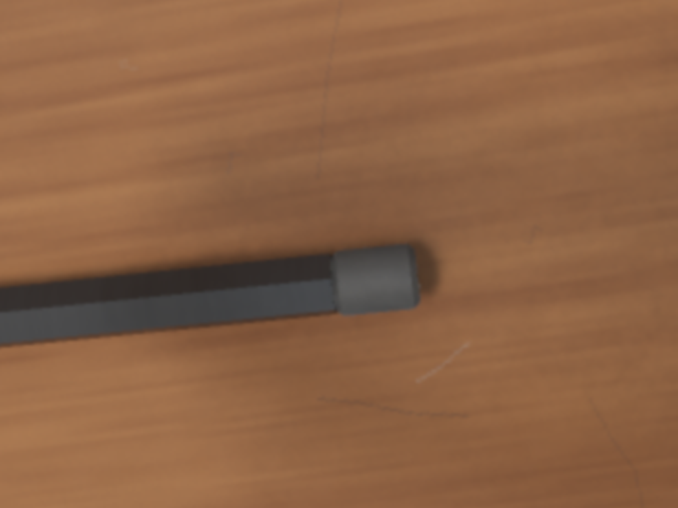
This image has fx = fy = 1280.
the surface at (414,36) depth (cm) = 19.5
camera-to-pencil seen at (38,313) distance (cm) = 20.2
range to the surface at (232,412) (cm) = 21.7
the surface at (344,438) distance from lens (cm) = 21.8
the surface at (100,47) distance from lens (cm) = 19.7
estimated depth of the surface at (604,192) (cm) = 20.3
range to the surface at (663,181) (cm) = 20.2
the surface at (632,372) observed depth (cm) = 21.3
